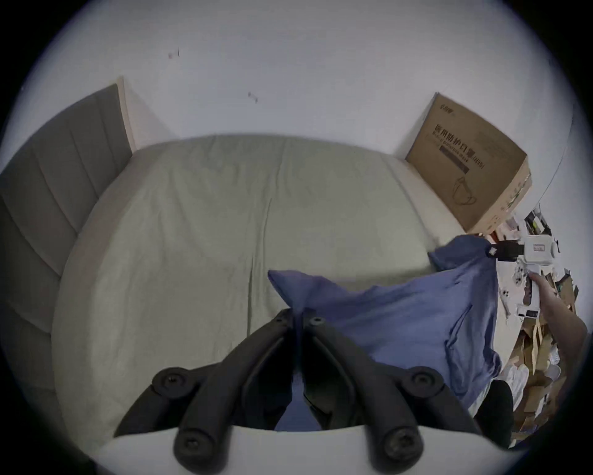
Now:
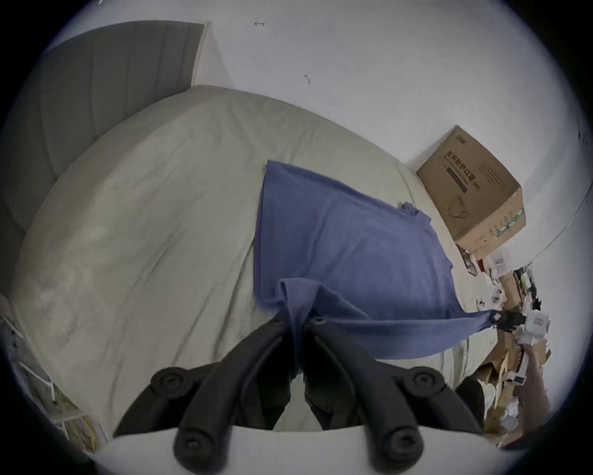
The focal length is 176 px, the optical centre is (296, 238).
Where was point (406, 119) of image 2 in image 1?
[380, 105]
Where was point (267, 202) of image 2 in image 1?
hidden
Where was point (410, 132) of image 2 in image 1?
[388, 118]
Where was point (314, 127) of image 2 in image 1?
[278, 161]
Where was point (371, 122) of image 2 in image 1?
[342, 121]
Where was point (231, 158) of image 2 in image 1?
[186, 286]
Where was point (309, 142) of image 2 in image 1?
[276, 194]
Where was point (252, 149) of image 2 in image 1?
[206, 254]
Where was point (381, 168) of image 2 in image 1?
[371, 183]
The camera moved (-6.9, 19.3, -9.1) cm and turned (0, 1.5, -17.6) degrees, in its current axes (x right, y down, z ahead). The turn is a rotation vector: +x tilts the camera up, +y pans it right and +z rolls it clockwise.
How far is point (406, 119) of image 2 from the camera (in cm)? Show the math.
In image 1: (380, 105)
Lens distortion: too large to triangulate
Estimated depth ~ 73.6 cm
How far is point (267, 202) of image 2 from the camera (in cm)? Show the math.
In image 1: hidden, so can't triangulate
Estimated depth ~ 31.1 cm
